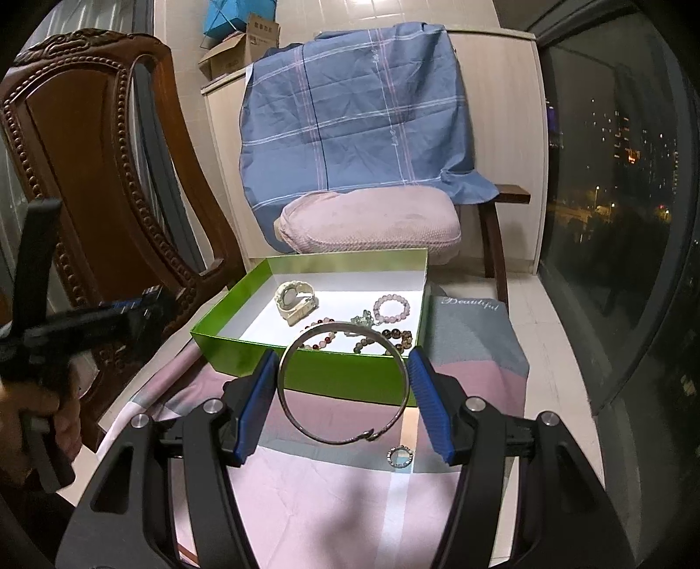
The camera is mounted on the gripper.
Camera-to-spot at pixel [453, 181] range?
826mm
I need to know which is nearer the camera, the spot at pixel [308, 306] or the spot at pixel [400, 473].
the spot at pixel [400, 473]
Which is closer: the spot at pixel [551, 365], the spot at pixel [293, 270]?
the spot at pixel [293, 270]
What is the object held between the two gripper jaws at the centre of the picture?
It is a thin metallic ring that resembles a bangle.
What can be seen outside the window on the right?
Lit buildings at night.
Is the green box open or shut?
The green box is open.
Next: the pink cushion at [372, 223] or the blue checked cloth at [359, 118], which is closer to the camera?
the pink cushion
